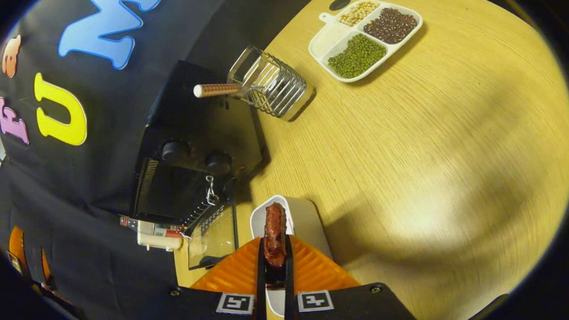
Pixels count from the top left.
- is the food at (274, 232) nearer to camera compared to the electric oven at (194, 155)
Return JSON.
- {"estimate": true}
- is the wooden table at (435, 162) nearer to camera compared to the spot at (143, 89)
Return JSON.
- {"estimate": true}
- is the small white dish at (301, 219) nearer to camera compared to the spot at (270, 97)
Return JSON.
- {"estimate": true}
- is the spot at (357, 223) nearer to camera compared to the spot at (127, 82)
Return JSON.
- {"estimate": true}
